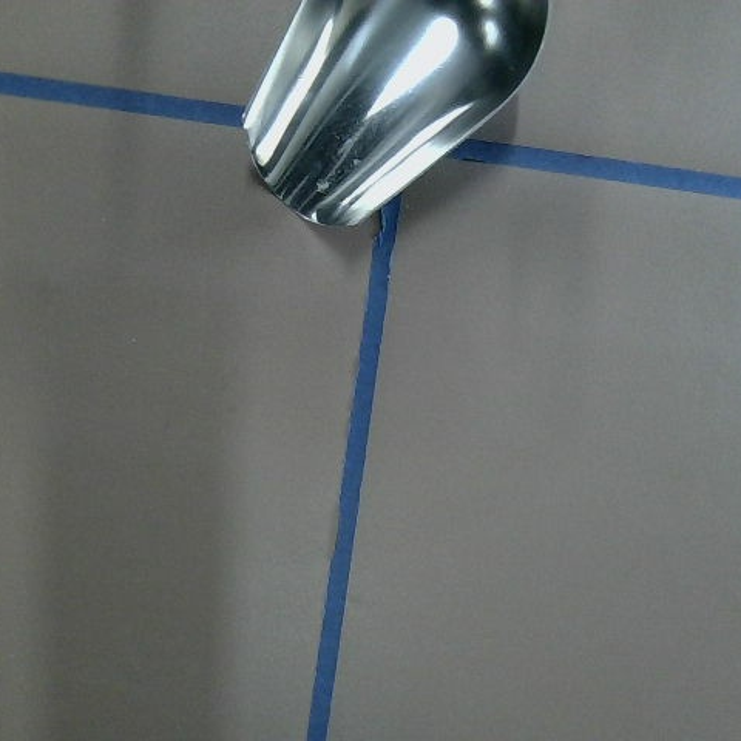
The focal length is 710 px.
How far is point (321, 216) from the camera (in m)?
0.33
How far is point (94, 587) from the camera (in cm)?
34.8
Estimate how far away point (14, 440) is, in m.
0.34
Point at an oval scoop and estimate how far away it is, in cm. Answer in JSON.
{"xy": [375, 85], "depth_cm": 31.2}
